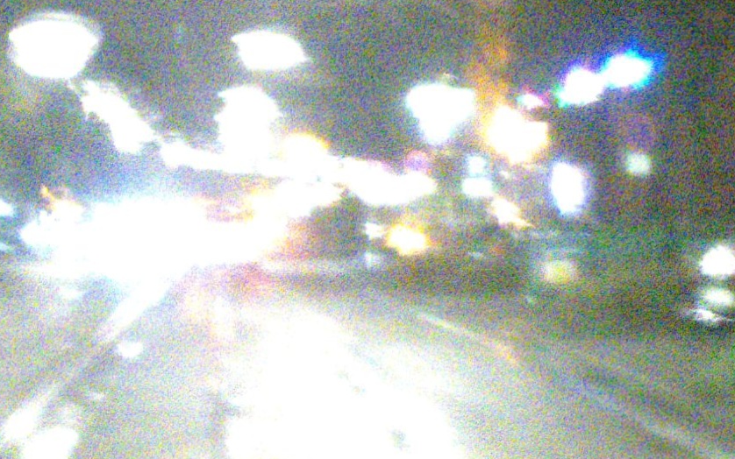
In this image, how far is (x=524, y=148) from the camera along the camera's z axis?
230 feet

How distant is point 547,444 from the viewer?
19610 millimetres

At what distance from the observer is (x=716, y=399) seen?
25.0 m

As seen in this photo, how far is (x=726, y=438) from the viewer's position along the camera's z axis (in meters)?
20.9
